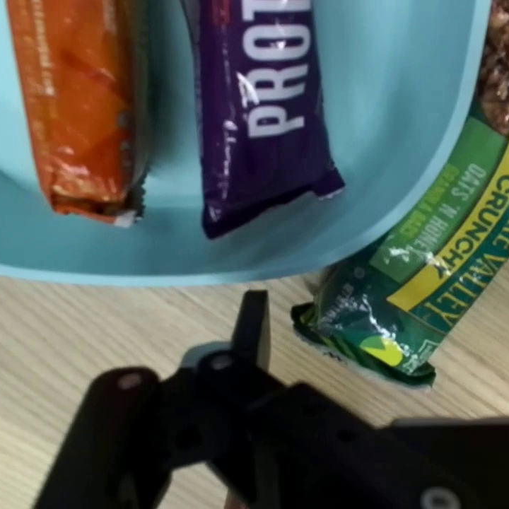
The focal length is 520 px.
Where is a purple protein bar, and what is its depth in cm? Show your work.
Location: (267, 163)
Edges: (198, 119), (321, 107)
Apparent size = sqrt((321 - 198)^2 + (119 - 107)^2) = 124 px
Real size: about 3.3 cm
Depth = focal length * real size / apparent size = 520 * 3.3 / 124 = 13.8 cm
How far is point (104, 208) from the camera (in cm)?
13.4
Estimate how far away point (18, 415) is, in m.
0.217
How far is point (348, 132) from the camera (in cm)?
16.4
